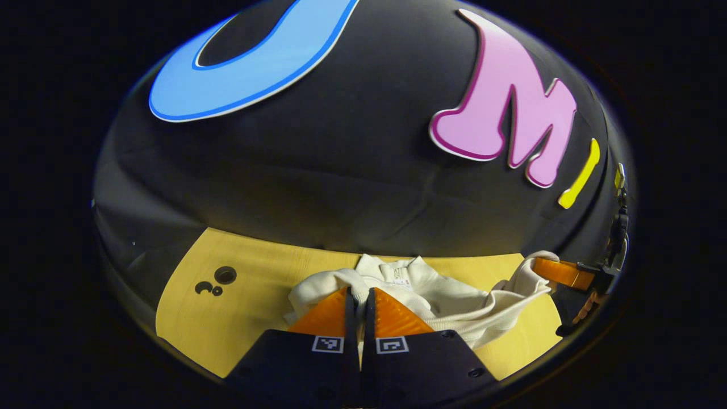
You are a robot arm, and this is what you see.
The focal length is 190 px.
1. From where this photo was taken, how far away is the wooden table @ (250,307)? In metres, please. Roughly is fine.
That's 0.24 meters.
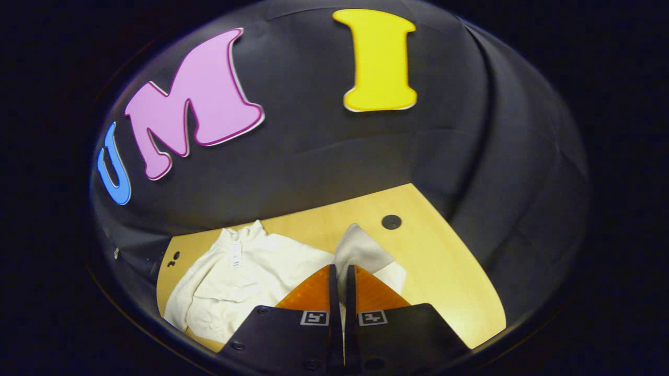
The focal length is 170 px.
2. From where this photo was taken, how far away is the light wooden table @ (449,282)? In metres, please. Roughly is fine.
That's 0.24 meters.
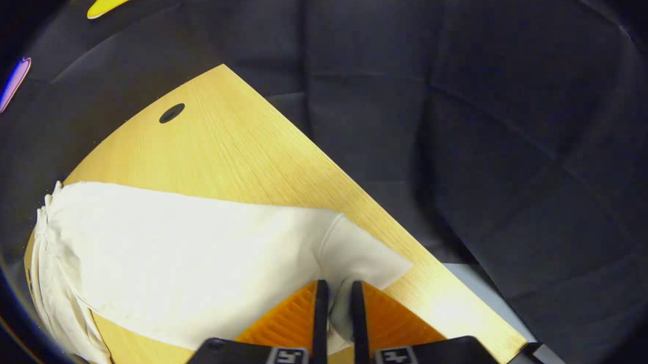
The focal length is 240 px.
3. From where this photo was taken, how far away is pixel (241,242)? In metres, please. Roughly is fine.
That's 0.18 meters.
